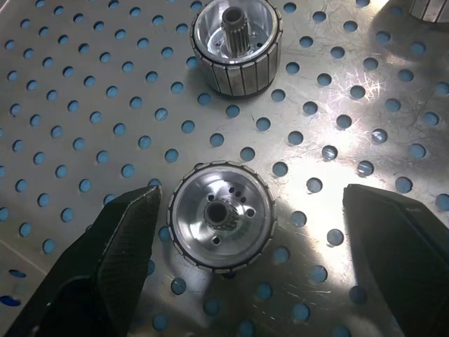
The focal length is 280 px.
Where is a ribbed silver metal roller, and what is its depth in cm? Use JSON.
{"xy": [237, 49], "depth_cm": 10.7}
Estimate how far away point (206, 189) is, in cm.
9.9
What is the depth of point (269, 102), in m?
0.122
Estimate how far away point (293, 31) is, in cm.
12.9
